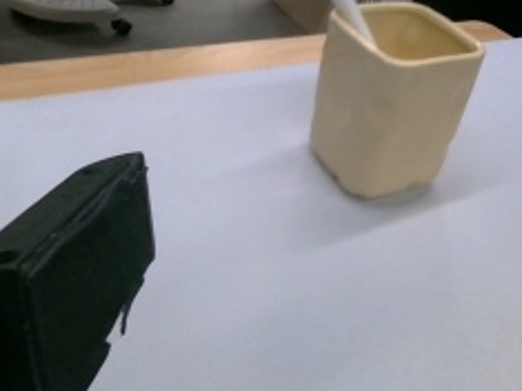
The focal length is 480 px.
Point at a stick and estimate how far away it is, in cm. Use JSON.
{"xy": [349, 12], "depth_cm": 30.2}
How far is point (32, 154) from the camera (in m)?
0.319
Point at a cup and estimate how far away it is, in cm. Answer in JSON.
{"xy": [396, 103], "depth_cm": 27.7}
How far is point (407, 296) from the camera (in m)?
0.274
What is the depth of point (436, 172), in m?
0.343
